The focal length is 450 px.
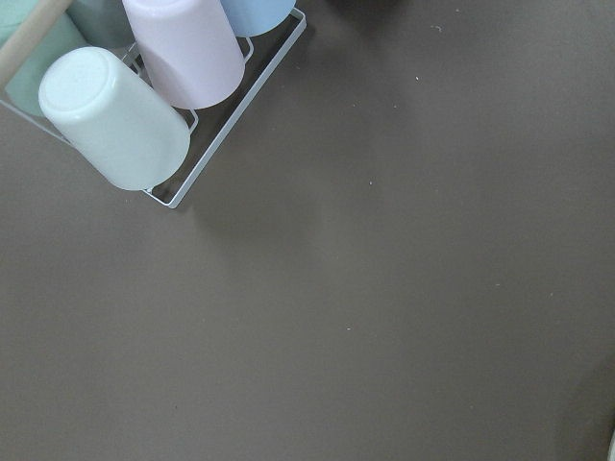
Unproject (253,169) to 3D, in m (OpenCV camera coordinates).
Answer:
(-0.047, -0.055, 0.383)

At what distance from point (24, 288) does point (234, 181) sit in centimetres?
20.3

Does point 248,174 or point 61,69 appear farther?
point 248,174

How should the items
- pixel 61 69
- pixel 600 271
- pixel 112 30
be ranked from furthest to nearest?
1. pixel 600 271
2. pixel 112 30
3. pixel 61 69

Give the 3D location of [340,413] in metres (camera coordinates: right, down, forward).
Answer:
(0.025, 0.138, 0.343)

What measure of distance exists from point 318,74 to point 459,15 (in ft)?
0.440

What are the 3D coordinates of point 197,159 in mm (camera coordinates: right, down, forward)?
(-95, -63, 386)

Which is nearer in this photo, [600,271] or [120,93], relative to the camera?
[120,93]

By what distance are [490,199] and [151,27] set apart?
0.275m

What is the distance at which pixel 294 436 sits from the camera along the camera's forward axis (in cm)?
34.3

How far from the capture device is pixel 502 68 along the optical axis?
380 mm

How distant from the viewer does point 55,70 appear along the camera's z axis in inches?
9.70

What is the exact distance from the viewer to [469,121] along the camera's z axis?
37.4 centimetres

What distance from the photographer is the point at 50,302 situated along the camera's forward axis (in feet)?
1.242

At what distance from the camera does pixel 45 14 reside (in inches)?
9.46

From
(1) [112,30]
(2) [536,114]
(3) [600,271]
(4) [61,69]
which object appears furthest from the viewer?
(2) [536,114]

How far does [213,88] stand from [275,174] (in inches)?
3.86

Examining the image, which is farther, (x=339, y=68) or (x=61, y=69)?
(x=339, y=68)

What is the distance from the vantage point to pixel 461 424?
334mm

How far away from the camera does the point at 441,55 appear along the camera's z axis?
1.267 ft

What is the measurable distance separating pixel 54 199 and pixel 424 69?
34.3cm

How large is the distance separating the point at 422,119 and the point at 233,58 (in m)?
0.166

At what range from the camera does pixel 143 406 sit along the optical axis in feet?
1.171
